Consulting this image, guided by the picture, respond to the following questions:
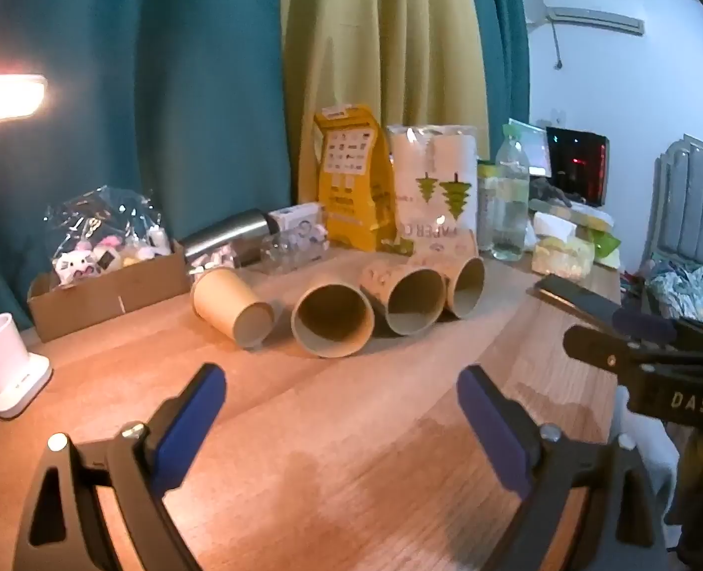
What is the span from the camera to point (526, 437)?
2.53 inches

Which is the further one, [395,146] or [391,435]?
[395,146]

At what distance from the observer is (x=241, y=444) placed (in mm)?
187

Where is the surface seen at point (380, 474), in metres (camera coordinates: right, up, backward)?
(0.020, -0.121, -0.169)

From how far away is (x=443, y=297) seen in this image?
0.318 metres

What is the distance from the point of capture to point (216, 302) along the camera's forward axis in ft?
0.934

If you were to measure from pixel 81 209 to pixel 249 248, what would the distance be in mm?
291

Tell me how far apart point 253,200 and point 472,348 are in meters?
0.444

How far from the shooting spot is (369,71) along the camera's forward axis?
576mm

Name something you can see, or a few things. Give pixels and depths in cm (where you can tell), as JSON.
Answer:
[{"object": "yellow bag", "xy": [351, 178], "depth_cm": 52.0}, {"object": "wooden table", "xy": [342, 462], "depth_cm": 17.8}, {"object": "lit desk lamp", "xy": [8, 377]}, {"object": "metal flask", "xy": [227, 235], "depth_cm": 45.9}, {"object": "water bottle", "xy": [511, 198]}]

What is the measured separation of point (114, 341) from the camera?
285 millimetres

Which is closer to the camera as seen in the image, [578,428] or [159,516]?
[159,516]

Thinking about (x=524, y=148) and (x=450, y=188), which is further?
(x=524, y=148)

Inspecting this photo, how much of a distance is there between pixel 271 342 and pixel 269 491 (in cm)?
16.8

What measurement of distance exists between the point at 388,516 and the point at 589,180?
2.164 meters

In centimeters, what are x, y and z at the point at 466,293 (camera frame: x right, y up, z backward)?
(14.4, -1.0, -36.7)

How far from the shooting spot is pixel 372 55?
0.557 m

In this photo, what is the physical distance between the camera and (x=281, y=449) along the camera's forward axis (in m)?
0.186
